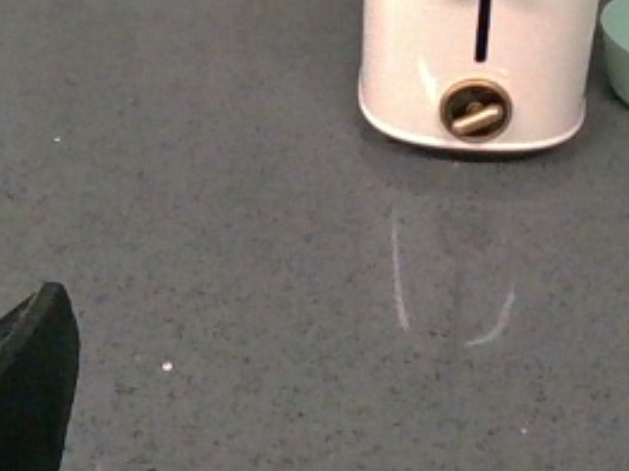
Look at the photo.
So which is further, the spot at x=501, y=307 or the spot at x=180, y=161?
the spot at x=180, y=161
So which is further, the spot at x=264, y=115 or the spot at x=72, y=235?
the spot at x=264, y=115
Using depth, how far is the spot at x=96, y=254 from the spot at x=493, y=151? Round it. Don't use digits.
twenty-three centimetres
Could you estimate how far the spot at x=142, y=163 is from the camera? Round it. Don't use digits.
fifty-six centimetres
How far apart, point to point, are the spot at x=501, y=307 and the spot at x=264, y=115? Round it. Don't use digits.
twenty-one centimetres
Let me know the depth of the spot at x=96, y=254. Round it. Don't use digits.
fifty centimetres
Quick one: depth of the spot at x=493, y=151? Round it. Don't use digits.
fifty-six centimetres
